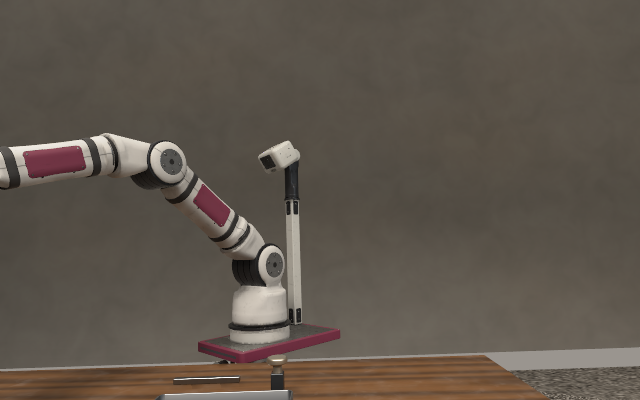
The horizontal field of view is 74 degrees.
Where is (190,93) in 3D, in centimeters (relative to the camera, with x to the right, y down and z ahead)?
(-136.6, -112.4, 449.8)

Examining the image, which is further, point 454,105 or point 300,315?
point 454,105

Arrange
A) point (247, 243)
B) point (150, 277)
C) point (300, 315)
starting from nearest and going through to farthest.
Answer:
point (247, 243)
point (300, 315)
point (150, 277)

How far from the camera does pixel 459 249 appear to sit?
4.32 m

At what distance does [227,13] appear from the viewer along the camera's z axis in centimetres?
459.0

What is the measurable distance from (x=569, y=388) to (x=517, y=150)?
2304 mm

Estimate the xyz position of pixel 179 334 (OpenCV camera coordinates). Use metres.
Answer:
(-1.397, 1.338, 4.239)

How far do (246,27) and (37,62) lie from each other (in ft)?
7.39

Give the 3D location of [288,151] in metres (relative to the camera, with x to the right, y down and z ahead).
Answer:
(-0.098, -0.151, 1.328)

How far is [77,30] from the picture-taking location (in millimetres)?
4575

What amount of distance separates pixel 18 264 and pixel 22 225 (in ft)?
1.29

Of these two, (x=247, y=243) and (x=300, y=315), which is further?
(x=300, y=315)

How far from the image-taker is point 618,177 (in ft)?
14.40

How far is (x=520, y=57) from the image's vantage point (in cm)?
452.8

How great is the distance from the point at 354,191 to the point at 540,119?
2.09 meters

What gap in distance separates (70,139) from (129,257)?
1395mm

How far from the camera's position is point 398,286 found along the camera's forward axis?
4282 mm

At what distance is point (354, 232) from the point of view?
4340 mm

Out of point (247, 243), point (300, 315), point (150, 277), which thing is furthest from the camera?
point (150, 277)

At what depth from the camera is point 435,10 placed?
458.6cm

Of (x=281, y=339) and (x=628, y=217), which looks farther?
(x=628, y=217)

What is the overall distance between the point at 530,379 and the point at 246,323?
3.13 metres

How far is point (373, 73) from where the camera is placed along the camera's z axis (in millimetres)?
4515
